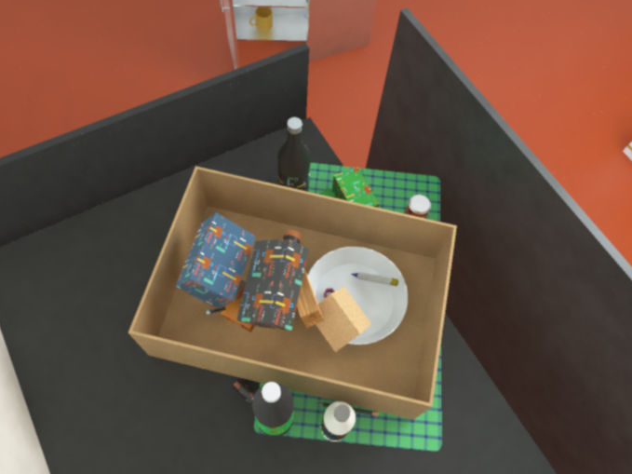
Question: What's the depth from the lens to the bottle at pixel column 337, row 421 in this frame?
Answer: 99.9 cm

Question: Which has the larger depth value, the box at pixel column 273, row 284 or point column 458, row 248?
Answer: point column 458, row 248

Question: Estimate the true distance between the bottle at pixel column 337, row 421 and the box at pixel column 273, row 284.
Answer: 28.8 cm

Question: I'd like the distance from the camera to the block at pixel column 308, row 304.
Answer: 109.4 cm

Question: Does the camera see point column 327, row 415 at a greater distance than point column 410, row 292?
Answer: no

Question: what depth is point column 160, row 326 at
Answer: 122.3 cm

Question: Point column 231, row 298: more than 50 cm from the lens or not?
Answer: yes

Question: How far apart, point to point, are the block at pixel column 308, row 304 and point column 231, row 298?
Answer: 15.9 cm

